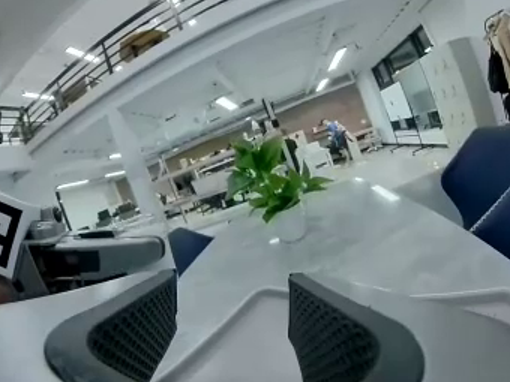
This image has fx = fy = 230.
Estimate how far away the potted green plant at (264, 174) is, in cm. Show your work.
Real span ≈ 24.6 cm
Opposite edges: (234, 149), (304, 208)
Span in pixels = √((304 - 234)² + (208 - 149)²) = 92 px
Distance = focal length × real span / span in pixels = 230 × 24.6 / 92 = 61.5 cm
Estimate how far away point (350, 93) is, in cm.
563.3
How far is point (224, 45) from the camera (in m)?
2.549
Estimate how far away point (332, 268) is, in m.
0.398
